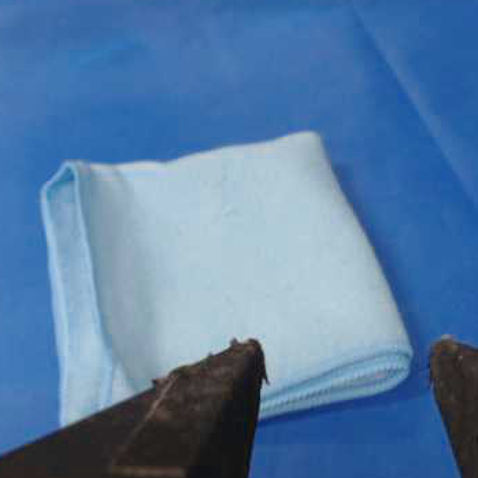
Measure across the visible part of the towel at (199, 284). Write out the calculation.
True span ≈ 14.4 cm
Edges: (54, 303), (377, 262)
Span in the image = sqrt((377 - 54)^2 + (303 - 262)^2) = 326 px
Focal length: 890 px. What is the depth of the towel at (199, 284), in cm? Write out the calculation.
Depth = focal length * true span / span in the image = 890 * 14.4 / 326 = 39.3 cm
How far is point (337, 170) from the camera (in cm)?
46.1
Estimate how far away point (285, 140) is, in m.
0.437
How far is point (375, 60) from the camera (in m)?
0.526
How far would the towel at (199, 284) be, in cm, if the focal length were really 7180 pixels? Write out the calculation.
Depth = focal length * true span / span in the image = 7180 * 14.4 / 326 = 317.2 cm
